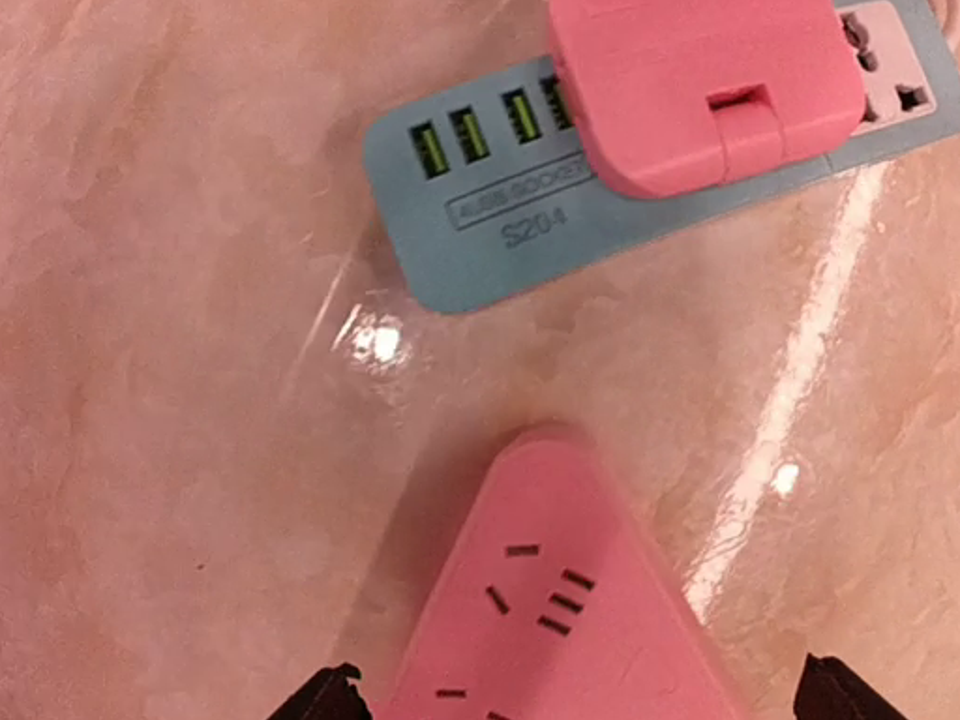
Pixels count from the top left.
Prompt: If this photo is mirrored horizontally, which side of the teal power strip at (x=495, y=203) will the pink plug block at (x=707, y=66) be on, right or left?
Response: left

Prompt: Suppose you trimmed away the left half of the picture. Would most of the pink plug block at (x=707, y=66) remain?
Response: yes

